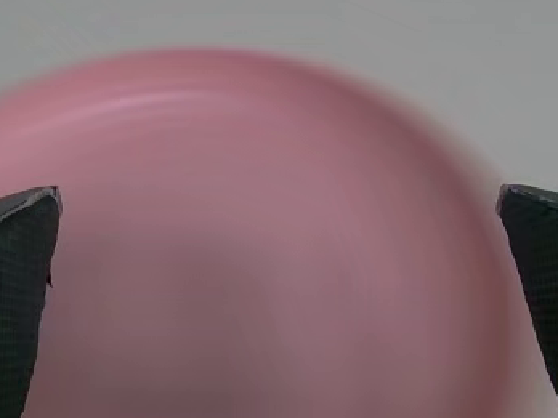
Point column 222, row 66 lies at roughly 27 centimeters from the camera.
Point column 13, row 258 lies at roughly 8 centimeters from the camera.
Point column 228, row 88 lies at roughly 27 centimeters from the camera.
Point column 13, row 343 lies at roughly 8 centimeters from the camera.
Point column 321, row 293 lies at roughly 20 centimeters from the camera.
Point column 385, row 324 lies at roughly 19 centimeters from the camera.
